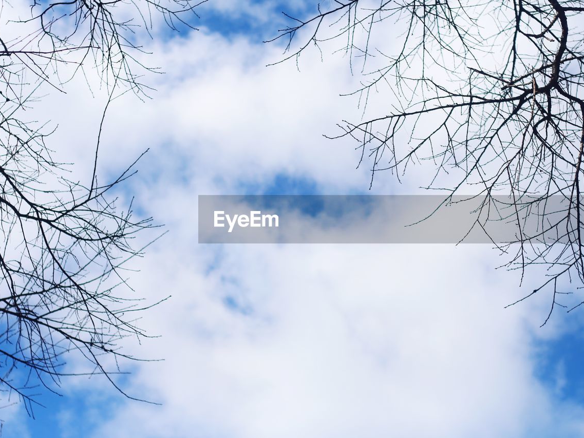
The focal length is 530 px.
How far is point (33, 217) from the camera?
318cm

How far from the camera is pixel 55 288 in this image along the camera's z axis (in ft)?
9.63

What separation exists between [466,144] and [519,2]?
3.35ft

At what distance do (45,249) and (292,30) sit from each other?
82.7 inches

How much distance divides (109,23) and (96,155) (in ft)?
3.97

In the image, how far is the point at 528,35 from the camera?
3.44 meters

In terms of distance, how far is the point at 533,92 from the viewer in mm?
3201

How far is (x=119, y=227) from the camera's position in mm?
3209

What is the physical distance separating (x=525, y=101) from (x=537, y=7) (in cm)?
67

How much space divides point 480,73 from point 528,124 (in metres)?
0.45

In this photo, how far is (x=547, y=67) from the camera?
3294 mm

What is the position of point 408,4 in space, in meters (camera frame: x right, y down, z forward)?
(0.75, -1.39, 3.40)

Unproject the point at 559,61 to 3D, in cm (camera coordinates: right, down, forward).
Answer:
(169, -100, 330)

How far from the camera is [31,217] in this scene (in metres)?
3.18

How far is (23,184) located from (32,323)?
0.91 metres

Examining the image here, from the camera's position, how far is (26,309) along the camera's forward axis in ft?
9.32

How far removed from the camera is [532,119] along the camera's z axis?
3.21 metres

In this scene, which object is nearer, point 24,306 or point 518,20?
point 24,306

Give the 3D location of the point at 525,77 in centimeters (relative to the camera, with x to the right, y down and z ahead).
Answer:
(144, -88, 324)
